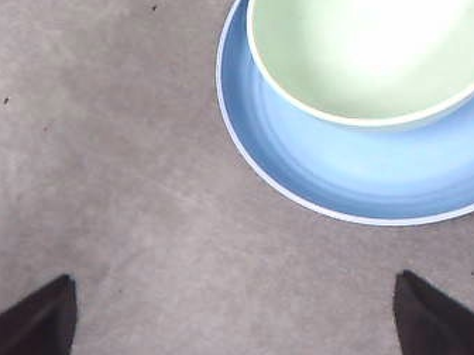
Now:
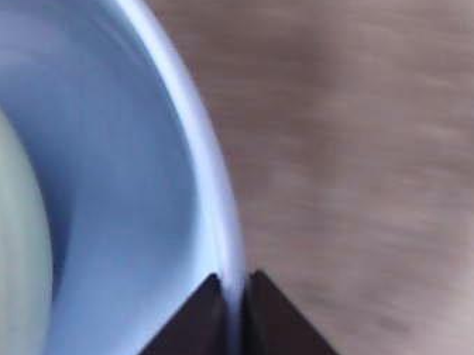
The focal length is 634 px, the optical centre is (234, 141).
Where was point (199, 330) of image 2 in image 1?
on the gripper
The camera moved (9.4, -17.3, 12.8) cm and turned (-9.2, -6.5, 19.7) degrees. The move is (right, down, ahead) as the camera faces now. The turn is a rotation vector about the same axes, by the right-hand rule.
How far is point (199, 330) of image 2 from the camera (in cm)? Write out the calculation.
In image 1: it moves with the camera, so can't triangulate
Depth ≈ 9.7 cm
